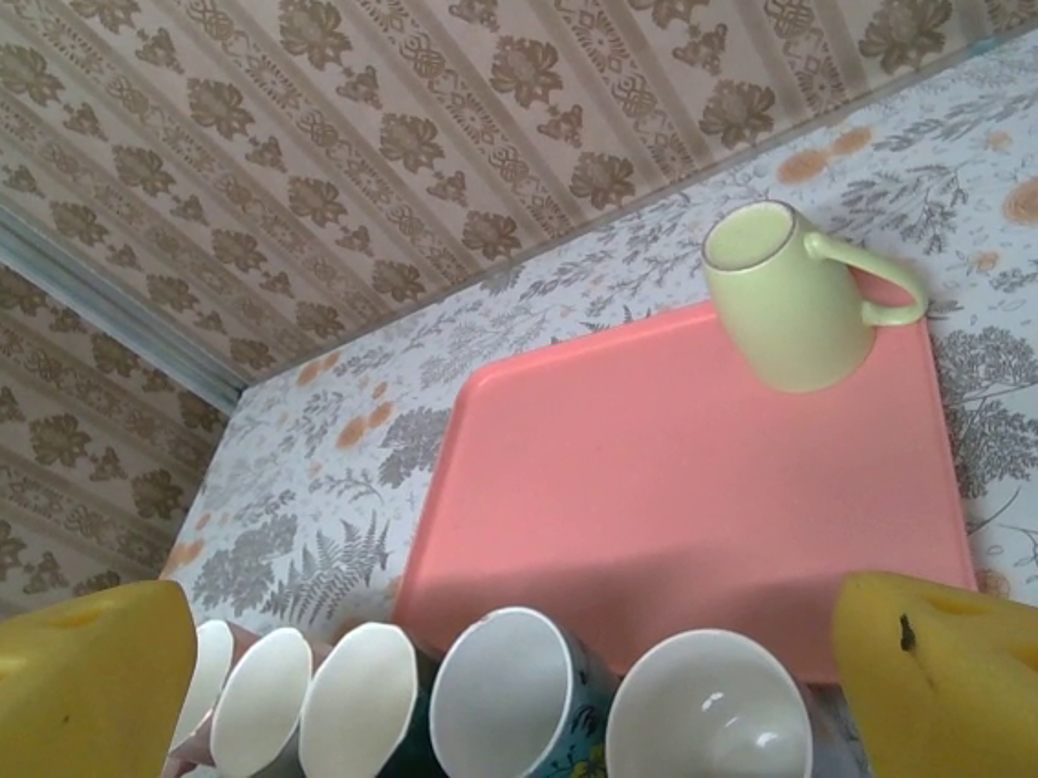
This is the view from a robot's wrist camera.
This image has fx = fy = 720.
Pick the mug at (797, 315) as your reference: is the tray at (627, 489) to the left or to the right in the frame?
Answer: left
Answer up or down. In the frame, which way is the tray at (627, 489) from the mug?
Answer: down
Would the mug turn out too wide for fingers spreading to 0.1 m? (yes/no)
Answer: no
